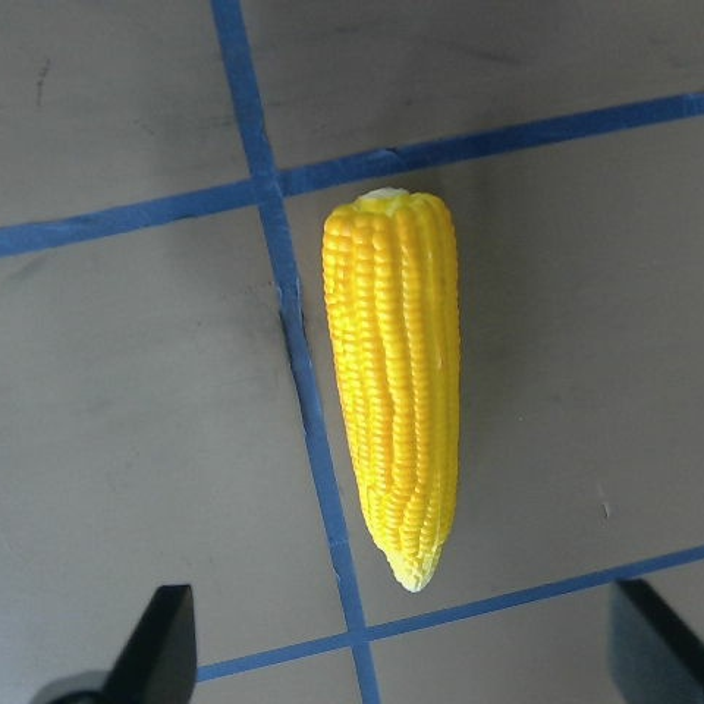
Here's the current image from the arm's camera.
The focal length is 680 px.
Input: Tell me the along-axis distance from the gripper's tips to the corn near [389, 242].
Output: 3.3 inches
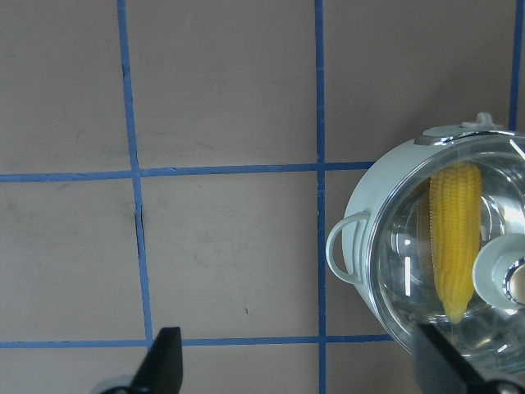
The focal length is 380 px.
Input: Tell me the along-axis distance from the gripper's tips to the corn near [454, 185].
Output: 9.5 inches
